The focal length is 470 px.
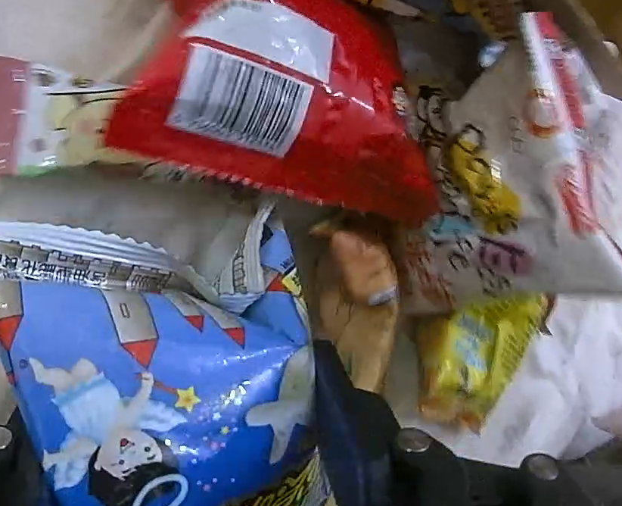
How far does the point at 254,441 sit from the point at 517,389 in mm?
230

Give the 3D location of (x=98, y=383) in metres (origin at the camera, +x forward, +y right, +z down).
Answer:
(0.071, -0.035, 0.023)

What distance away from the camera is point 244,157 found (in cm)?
12.2

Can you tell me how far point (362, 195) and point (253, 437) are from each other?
0.270ft

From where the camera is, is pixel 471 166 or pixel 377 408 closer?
pixel 377 408

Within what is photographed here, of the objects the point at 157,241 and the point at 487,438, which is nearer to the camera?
the point at 157,241

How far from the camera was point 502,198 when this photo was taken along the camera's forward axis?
0.14 m

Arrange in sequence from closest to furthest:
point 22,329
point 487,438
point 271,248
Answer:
point 22,329
point 271,248
point 487,438

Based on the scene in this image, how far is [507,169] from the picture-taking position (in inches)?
5.23

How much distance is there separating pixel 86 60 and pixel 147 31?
24mm

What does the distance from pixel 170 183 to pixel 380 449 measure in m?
0.11

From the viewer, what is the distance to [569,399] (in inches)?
12.19

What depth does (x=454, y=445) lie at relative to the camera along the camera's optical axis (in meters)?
0.23

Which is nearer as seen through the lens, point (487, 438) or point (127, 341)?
point (127, 341)

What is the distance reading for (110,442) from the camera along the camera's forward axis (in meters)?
0.07

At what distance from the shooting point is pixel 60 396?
0.07 metres

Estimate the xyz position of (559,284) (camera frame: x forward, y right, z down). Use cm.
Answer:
(13.3, 8.0, 1.0)

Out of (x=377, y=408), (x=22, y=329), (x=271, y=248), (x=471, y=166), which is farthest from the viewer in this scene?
(x=471, y=166)

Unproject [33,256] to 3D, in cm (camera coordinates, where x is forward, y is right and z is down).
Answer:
(7.4, -5.0, 0.1)

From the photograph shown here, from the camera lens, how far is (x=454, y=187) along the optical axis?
146mm

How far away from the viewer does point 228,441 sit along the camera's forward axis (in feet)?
0.27

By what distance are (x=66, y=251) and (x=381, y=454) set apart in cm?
7.0

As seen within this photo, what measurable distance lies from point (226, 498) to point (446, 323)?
0.11 metres
